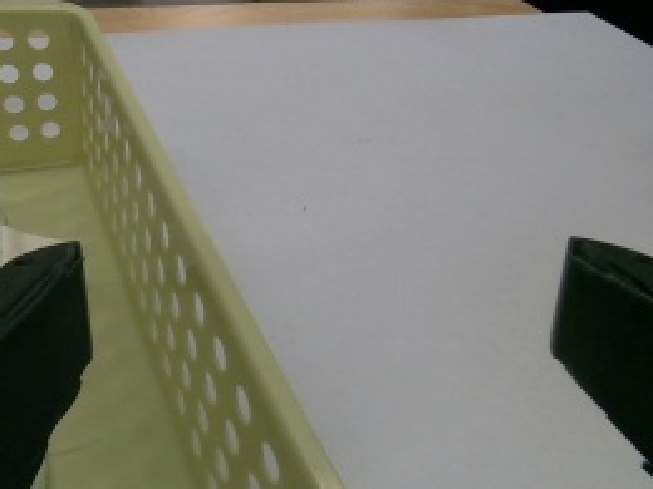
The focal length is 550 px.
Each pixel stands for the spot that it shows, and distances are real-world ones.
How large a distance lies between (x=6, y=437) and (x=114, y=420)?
5.18 inches

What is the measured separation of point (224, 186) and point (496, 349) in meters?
0.16

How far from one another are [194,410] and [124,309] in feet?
0.24

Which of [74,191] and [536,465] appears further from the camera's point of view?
[74,191]

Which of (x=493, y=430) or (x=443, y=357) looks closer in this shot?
(x=493, y=430)

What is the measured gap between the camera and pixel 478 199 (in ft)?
1.10

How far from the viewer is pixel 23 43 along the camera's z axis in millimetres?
226

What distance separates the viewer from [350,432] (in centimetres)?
20.7

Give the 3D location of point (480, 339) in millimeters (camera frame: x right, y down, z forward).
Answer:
(68, 43, 256)

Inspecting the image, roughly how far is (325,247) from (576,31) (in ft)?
1.55

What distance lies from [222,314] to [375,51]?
14.87 inches

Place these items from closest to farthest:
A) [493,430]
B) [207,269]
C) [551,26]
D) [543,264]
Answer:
1. [207,269]
2. [493,430]
3. [543,264]
4. [551,26]

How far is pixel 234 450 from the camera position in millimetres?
140

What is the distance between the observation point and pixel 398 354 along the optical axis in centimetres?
23.9

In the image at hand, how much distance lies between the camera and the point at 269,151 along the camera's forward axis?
0.32 metres

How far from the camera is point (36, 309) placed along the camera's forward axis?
0.07m

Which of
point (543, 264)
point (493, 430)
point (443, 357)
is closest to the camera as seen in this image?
point (493, 430)

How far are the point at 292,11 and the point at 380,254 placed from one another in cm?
35.5

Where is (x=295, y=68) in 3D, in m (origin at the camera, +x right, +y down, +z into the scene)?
(-0.024, -0.132, 0.408)

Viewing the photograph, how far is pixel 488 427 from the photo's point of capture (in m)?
0.22

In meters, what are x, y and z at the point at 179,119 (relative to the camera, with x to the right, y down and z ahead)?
(-0.091, -0.078, 0.329)

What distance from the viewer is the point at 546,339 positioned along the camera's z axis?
0.870 ft

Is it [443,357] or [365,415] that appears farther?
[443,357]
